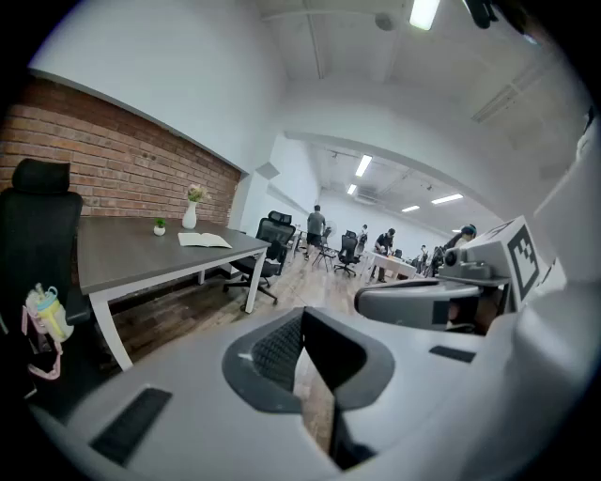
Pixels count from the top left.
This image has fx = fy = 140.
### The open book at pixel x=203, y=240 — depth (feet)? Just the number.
2.3

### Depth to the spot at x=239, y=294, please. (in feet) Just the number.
5.0

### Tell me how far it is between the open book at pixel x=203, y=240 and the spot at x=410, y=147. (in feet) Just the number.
7.2

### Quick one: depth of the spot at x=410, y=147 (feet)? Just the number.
3.9

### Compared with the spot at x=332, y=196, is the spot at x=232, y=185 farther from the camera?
Nope.

